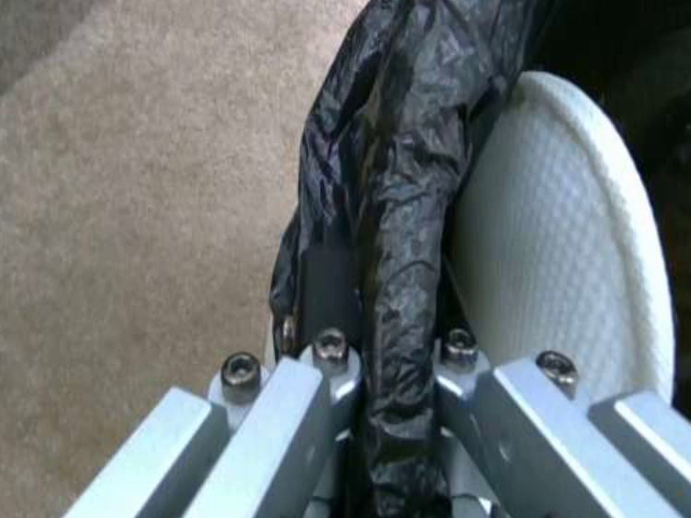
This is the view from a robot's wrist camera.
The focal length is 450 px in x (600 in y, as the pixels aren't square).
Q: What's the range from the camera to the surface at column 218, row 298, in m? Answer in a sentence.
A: From where the picture was taken, the surface at column 218, row 298 is about 0.406 m away.
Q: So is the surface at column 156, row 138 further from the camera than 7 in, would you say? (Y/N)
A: Y.
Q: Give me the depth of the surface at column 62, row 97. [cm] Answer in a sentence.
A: The estimated depth of the surface at column 62, row 97 from the camera is 42.6 cm.
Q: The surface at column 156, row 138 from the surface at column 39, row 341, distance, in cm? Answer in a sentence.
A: A string stretched from the surface at column 156, row 138 to the surface at column 39, row 341 would measure 17.7 cm.
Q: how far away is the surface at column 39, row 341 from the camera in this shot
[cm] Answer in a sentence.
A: The surface at column 39, row 341 sits 35.3 cm from the camera.
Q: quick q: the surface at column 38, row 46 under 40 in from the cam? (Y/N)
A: Y.
